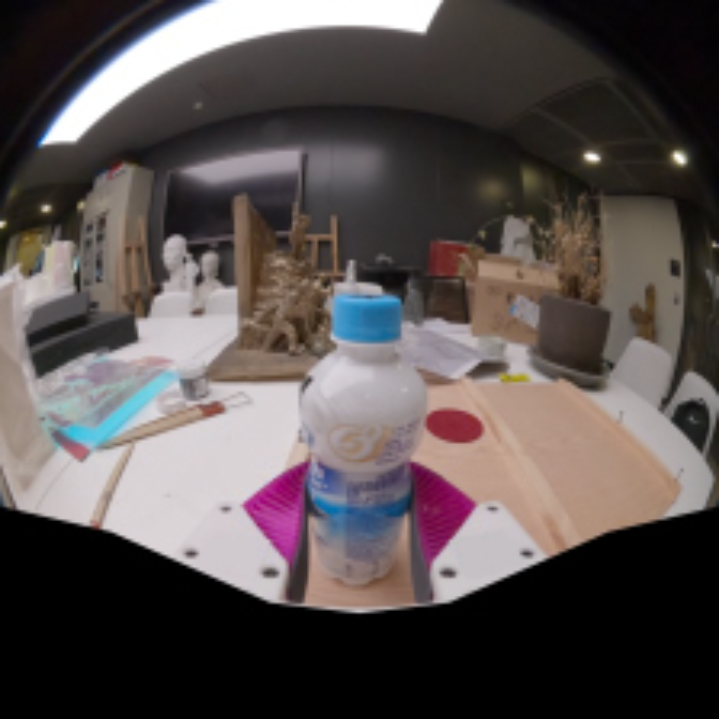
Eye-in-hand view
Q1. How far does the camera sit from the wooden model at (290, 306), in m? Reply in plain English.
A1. In this image, the depth of the wooden model at (290, 306) is roughly 0.559 m.

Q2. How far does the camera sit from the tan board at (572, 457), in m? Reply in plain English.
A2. In this image, the depth of the tan board at (572, 457) is roughly 0.299 m.

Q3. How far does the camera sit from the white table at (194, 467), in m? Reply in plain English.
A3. In this image, the depth of the white table at (194, 467) is roughly 0.276 m.

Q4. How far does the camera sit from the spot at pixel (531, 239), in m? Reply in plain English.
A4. In this image, the depth of the spot at pixel (531, 239) is roughly 1.959 m.

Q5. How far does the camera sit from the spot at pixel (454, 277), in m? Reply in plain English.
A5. In this image, the depth of the spot at pixel (454, 277) is roughly 1.965 m.

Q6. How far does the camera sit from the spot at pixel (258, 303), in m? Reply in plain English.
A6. In this image, the depth of the spot at pixel (258, 303) is roughly 0.633 m.

